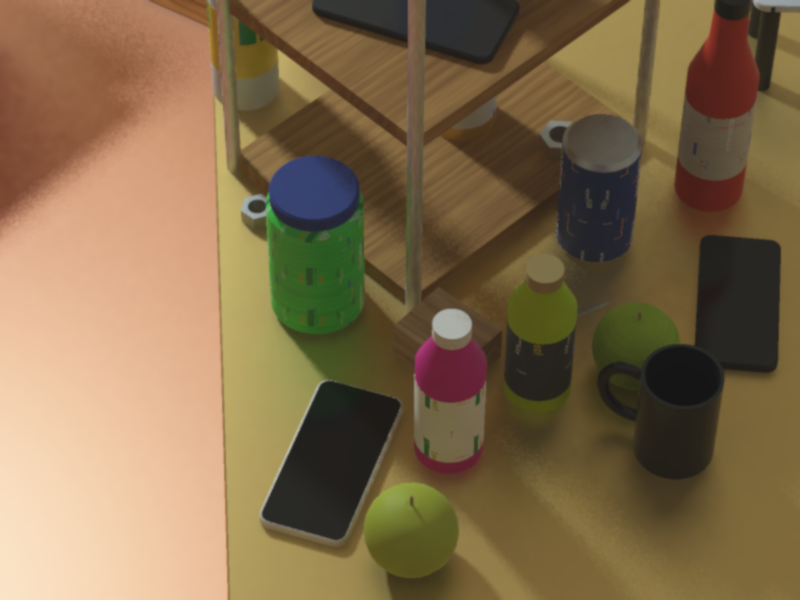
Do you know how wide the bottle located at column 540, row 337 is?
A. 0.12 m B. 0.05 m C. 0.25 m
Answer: B.
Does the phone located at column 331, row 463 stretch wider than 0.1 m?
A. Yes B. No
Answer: B.
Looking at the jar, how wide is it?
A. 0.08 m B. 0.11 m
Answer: A.
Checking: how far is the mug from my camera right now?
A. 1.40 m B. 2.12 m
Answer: B.
